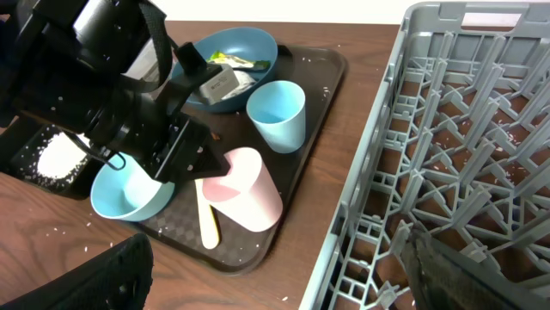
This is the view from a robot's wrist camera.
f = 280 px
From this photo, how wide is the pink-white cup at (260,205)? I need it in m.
Approx. 0.071 m

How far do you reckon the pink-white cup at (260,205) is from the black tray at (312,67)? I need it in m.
Approx. 0.297 m

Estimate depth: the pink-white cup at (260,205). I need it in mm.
Approx. 313 mm

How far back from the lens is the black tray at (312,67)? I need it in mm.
Approx. 502 mm

